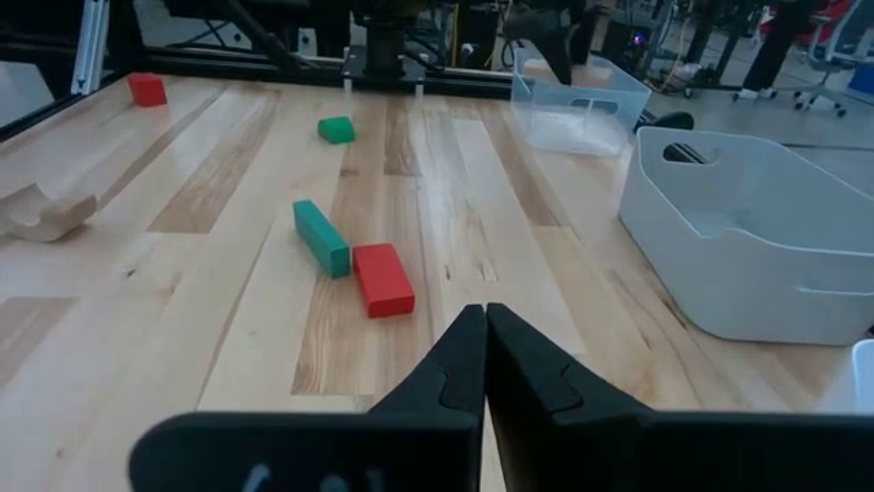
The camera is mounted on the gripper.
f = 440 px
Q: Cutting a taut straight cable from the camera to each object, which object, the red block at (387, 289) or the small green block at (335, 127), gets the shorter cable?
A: The red block
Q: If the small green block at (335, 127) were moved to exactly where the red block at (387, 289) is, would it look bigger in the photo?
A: Yes
